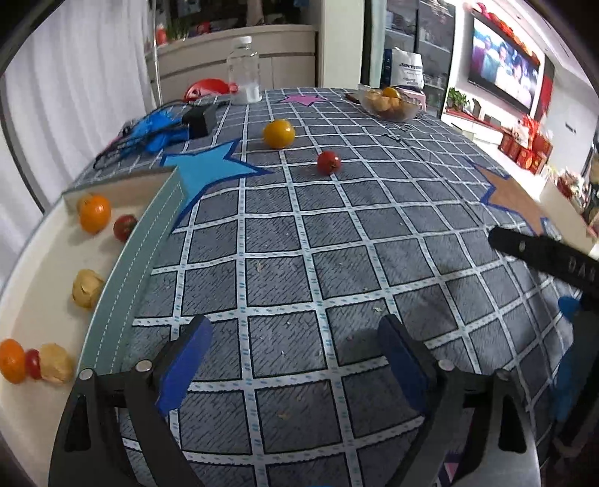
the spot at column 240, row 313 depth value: 12 cm
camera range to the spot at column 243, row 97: 39 cm
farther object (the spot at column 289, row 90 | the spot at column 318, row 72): the spot at column 318, row 72
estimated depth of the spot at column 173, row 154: 26 cm
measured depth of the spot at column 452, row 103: 163 cm
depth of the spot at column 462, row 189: 20 cm
